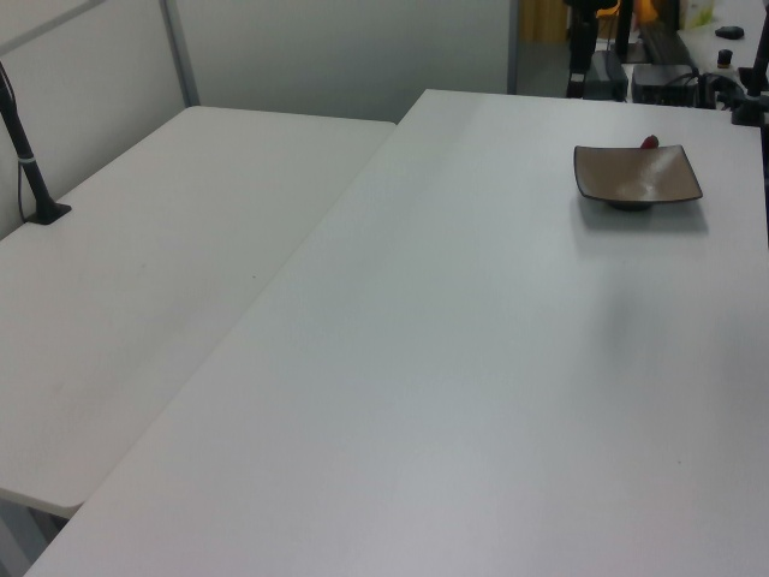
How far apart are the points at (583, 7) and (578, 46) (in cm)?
5.3
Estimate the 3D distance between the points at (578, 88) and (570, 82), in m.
0.015
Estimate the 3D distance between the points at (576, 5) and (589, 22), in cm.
2.8
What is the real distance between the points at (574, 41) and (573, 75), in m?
0.051
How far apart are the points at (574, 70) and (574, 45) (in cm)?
3.3
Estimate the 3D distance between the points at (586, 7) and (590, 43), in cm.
5.1
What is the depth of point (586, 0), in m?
0.962
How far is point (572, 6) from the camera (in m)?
0.976
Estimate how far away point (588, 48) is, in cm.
96.2
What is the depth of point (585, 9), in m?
0.968
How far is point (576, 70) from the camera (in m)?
0.982
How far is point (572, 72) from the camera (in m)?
1.006
